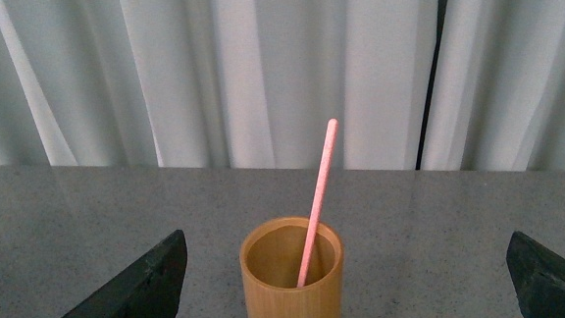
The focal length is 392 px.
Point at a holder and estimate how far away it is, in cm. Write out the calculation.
Position in the image: (289, 311)
Endpoints: (245, 300), (340, 300)
Span in pixels = 340 − 245 = 95 px
Actual span ≈ 7.4 cm
Depth = focal length × actual span ÷ span in pixels = 392 × 7.4 ÷ 95 = 30.5 cm
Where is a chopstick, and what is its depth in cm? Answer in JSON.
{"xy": [317, 200], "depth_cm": 32.4}
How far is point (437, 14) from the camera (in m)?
0.539
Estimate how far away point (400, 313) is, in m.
0.402
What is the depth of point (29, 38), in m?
0.549
